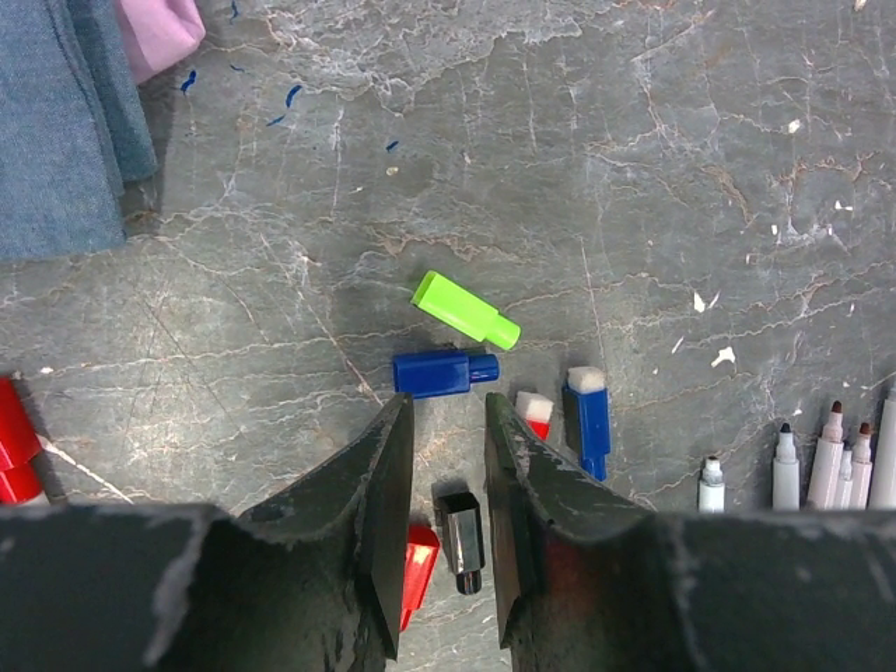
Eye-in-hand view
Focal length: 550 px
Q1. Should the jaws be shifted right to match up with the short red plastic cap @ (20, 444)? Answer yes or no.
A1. no

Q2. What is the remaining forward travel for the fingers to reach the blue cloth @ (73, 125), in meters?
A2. 0.033 m

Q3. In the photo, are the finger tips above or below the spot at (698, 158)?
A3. below

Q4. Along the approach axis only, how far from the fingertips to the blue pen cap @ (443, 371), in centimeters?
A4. 2.0 cm

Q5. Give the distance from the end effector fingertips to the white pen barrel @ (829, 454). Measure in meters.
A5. 0.176 m

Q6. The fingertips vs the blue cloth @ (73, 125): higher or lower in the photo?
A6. lower

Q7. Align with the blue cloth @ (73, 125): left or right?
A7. left

